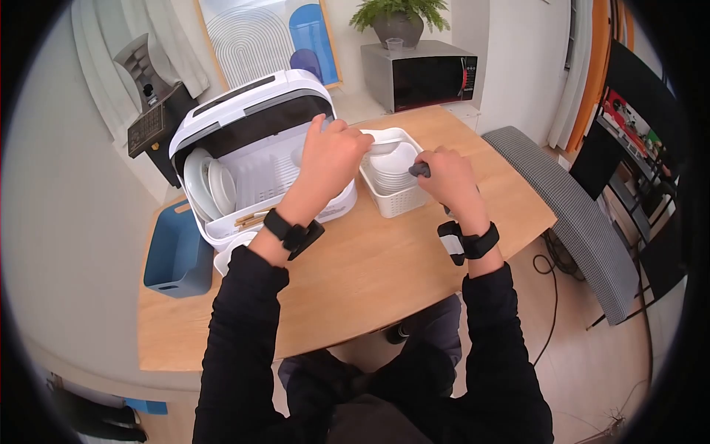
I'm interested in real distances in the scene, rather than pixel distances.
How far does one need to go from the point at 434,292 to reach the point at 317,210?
0.26 metres

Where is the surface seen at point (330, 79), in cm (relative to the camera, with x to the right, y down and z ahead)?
(-7.6, -65.1, 94.4)

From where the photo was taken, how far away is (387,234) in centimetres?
46.2

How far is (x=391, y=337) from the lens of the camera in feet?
3.33

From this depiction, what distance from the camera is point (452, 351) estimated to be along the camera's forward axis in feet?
1.57

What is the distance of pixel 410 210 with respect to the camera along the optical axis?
482mm

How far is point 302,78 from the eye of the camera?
37.7 centimetres

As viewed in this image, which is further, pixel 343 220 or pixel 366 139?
pixel 343 220

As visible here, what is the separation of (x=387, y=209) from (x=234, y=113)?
1.145 feet

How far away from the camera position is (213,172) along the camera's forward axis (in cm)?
42.4

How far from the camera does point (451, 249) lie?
0.32m

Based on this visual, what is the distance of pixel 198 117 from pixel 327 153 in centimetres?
29.2

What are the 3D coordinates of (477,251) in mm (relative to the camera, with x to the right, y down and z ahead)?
(171, 47, 260)

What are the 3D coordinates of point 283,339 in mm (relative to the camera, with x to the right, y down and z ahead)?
(-114, 223, 356)

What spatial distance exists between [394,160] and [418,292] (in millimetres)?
268

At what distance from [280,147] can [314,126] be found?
13.53 inches

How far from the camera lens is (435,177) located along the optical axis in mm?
313

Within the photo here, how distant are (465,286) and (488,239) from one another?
95mm

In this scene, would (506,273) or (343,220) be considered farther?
(343,220)

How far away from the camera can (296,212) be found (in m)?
0.27
